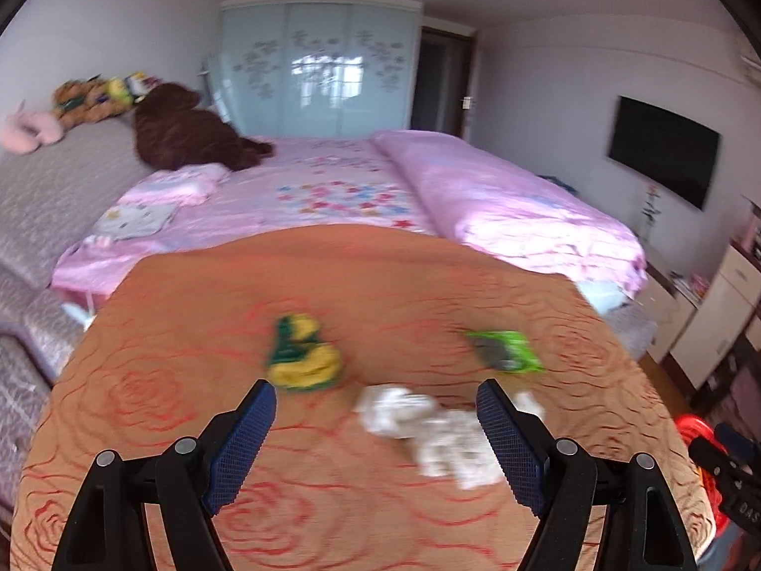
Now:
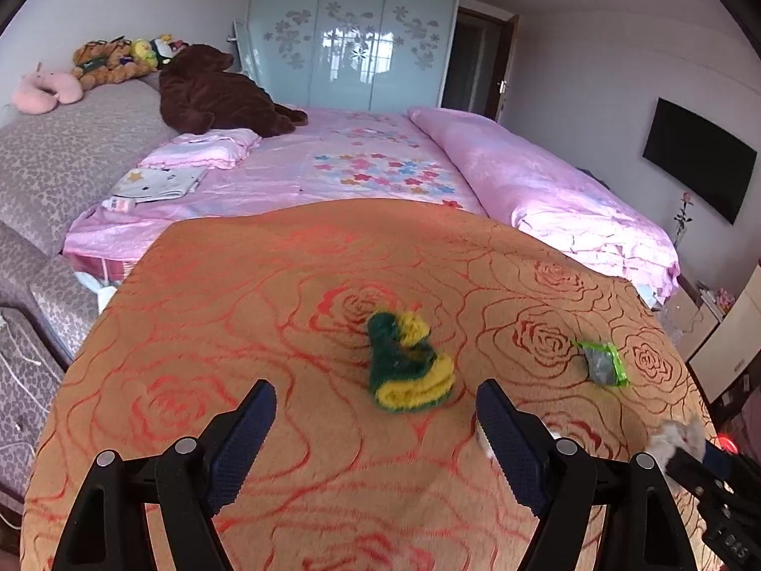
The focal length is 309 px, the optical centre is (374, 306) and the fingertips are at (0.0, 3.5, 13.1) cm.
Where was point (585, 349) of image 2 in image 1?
[486, 340]
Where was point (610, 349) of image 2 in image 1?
[513, 337]
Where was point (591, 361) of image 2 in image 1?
[492, 349]
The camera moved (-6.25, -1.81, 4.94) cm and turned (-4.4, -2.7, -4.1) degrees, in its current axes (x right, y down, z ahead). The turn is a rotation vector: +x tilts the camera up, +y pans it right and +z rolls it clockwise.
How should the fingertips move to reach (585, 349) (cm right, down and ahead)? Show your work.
Same point in image 1: (486, 340)
Lens distortion: too large to triangulate
Estimated depth ≈ 19.6 cm
Right of the camera ≈ 16.3 cm
Down from the camera ≈ 3.4 cm
Offset = (right, down, depth) − fingertips = (16.3, 3.4, 19.6) − (0.0, 3.5, 13.1) = (16.3, -0.1, 6.5) cm
Between the fingers? no
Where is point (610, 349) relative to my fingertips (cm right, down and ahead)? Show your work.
Same point in image 1: (513, 337)
Lens distortion: too large to triangulate
Estimated depth ≈ 18.3 cm
Right of the camera ≈ 18.1 cm
Down from the camera ≈ 3.3 cm
Offset = (right, down, depth) − fingertips = (18.1, 3.3, 18.3) − (0.0, 3.5, 13.1) = (18.1, -0.2, 5.2) cm
Between the fingers? no
